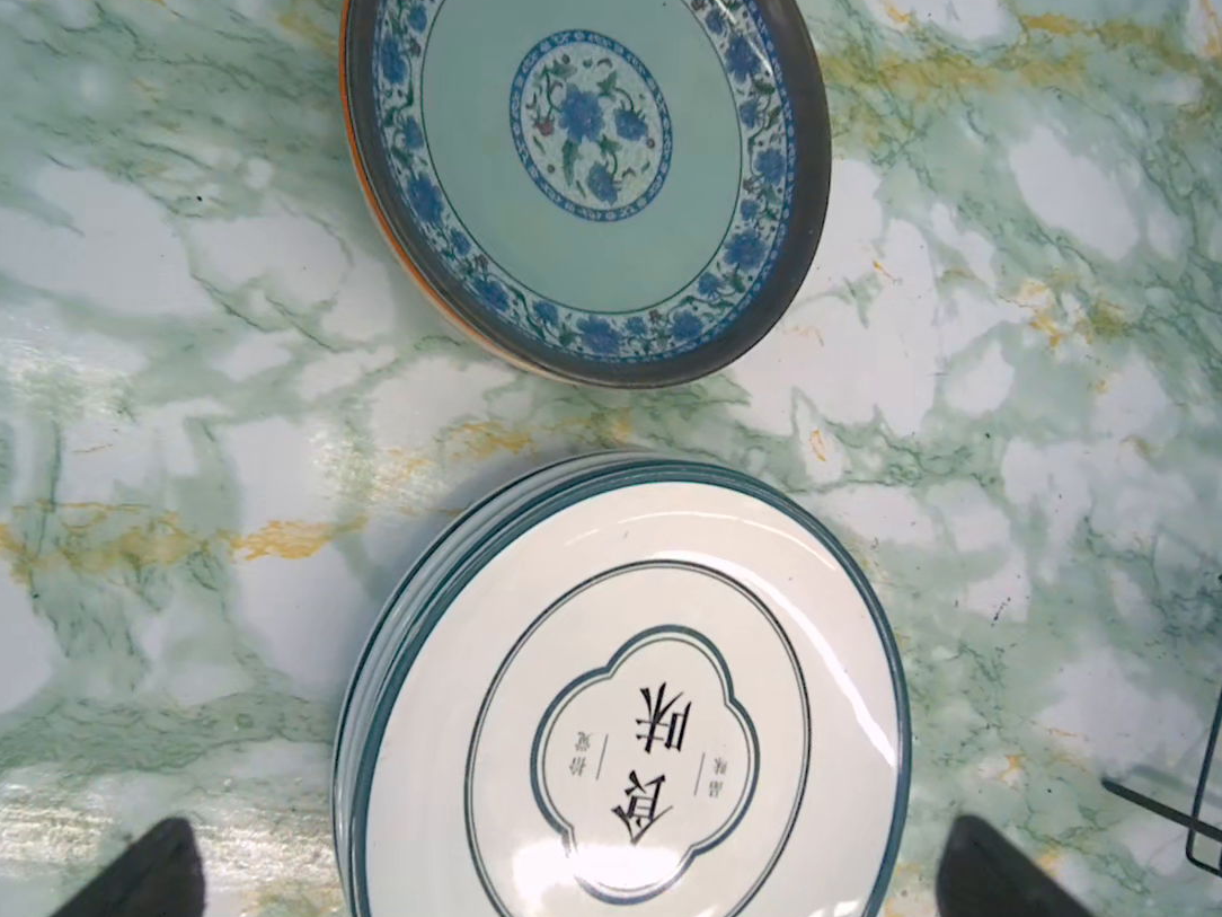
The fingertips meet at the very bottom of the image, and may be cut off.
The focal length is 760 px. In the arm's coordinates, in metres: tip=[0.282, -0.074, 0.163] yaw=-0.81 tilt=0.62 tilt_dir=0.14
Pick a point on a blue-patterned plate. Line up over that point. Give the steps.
Blue-patterned plate: pixel (582, 68)
Where the gripper would land: (384, 636)
Offset right in the picture ~ 0.056 m
Offset up in the picture ~ 0.155 m
Picture right, in the arm's axes = (cos(yaw), sin(yaw)) = (cos(-0.81), sin(-0.81)) = (0.689, -0.724)
Picture up, in the arm's axes = (-sin(yaw), cos(yaw)) = (0.724, 0.689)
Move = offset right * picture right + offset up * picture up = 0.056 * (0.689, -0.724) + 0.155 * (0.724, 0.689) = (0.151, 0.066) m
Goal = tip + move = (0.282, -0.074) + (0.151, 0.066) = (0.433, -0.008) m
Length of the move = sqrt(0.151**2 + 0.066**2) = 0.165 m
Lined up before moving (within 0.02 m)? 0.165 >= 0.02, so no
